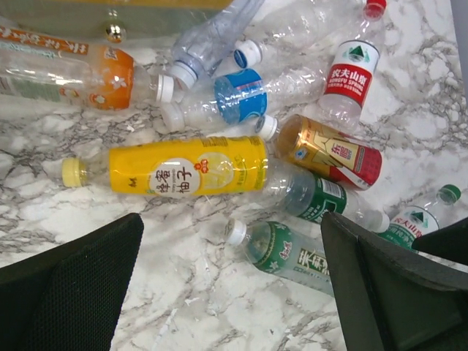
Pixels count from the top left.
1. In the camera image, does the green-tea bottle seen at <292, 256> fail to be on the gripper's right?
no
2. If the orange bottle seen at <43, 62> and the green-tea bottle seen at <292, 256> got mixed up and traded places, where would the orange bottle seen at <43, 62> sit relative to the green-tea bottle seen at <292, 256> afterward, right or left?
right
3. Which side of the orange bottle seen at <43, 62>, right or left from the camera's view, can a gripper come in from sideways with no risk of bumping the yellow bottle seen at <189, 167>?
left
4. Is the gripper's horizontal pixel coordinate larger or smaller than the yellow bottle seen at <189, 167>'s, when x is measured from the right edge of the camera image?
smaller
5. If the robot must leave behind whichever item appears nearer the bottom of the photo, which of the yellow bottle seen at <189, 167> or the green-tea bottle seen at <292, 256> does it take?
the yellow bottle
